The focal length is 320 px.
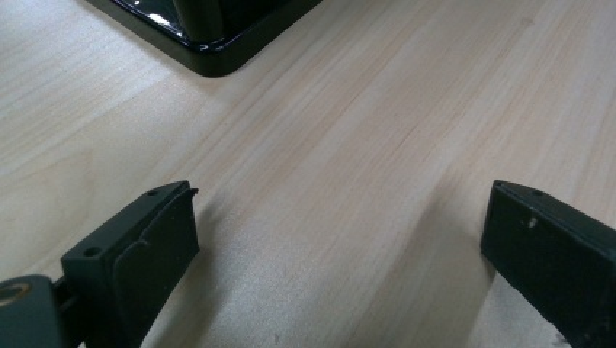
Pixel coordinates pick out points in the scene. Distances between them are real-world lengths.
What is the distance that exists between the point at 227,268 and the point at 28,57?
5.21 inches

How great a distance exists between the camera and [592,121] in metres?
0.12

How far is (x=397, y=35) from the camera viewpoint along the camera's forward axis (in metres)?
0.14

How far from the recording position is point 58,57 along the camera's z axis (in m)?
0.14

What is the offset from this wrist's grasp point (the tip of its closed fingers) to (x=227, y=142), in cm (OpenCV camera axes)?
(-4.0, -1.9, 0.3)

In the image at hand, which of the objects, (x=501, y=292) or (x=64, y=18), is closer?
(x=501, y=292)

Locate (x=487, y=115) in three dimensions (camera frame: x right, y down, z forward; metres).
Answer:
(0.070, -0.023, 0.123)

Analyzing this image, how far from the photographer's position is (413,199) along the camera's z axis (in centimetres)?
10.7

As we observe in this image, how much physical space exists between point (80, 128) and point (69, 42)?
0.05m

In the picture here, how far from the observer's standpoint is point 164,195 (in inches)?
3.00

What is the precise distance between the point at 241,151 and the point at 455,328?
0.290 feet

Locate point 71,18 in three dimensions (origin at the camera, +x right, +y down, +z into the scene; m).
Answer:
(-0.112, -0.074, 0.149)

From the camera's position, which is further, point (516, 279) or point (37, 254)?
point (37, 254)

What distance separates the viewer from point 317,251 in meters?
0.10

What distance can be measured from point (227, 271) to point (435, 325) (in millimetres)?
63

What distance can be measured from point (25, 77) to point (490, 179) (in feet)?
0.62

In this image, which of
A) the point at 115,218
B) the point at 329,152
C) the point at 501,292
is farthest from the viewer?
the point at 329,152

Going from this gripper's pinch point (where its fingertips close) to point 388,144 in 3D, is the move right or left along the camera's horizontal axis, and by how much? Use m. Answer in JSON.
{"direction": "right", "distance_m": 0.020}

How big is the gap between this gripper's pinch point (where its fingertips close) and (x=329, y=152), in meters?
0.01

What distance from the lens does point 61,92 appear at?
12.8 cm

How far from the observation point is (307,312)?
91 mm

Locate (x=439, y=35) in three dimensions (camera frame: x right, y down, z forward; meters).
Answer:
(0.060, -0.064, 0.144)

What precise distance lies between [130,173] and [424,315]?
0.352ft

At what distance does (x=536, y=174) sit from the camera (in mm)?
111

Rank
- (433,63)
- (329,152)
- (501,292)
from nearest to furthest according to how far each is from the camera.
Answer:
(501,292) < (329,152) < (433,63)

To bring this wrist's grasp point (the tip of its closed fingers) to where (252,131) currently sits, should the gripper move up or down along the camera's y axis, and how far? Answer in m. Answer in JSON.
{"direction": "up", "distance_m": 0.024}

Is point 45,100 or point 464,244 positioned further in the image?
point 45,100
